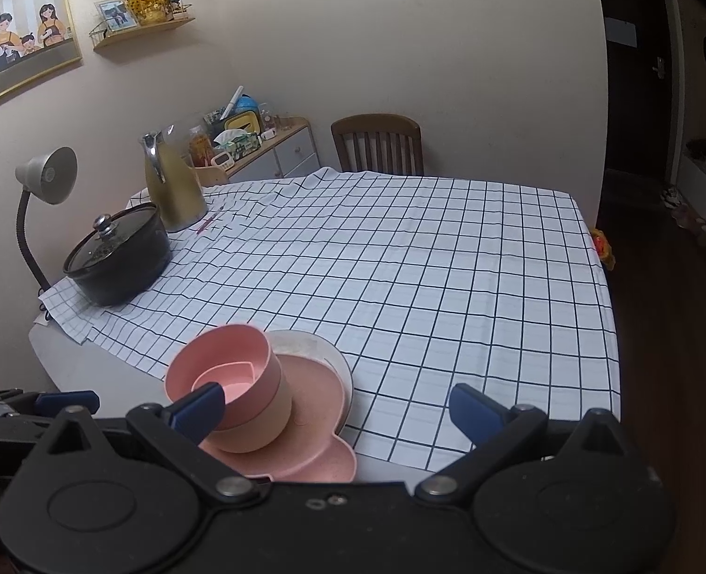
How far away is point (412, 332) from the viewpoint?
43.9cm

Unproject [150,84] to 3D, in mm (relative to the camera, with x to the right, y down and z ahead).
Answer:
(-785, -817, 1034)

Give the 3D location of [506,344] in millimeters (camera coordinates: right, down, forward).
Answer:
(188, 68, 394)

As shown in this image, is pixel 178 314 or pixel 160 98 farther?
pixel 160 98

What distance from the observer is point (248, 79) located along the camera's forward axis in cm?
142.3

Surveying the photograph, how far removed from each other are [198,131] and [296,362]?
106.1 cm

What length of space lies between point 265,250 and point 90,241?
0.436m

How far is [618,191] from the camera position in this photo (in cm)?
204.5

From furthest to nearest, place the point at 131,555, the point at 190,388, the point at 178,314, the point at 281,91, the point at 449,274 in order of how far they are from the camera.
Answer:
the point at 281,91
the point at 178,314
the point at 449,274
the point at 190,388
the point at 131,555

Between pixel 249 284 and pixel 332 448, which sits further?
pixel 249 284

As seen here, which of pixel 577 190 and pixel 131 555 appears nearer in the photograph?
pixel 131 555

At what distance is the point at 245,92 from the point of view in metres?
1.473

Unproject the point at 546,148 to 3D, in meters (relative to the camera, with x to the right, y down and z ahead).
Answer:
(0.779, -0.564, 1.164)

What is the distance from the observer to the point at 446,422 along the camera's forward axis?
1.091 ft

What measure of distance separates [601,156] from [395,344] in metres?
1.300

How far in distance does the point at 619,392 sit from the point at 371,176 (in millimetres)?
743

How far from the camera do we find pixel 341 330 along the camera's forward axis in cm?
46.6

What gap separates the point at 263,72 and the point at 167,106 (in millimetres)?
495

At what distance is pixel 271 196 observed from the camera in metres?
0.853

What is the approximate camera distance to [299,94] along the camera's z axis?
4.633 ft

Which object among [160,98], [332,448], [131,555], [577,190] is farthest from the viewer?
[577,190]

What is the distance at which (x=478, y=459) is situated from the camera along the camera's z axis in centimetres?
6.4

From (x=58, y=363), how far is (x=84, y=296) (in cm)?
21.1
